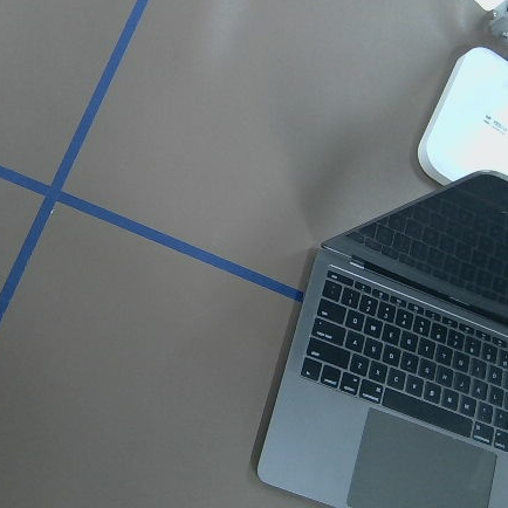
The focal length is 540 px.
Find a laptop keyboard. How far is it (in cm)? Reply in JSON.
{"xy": [381, 349], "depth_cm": 50.2}
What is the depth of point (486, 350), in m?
0.52
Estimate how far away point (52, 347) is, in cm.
45.2
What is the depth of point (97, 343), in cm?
46.0
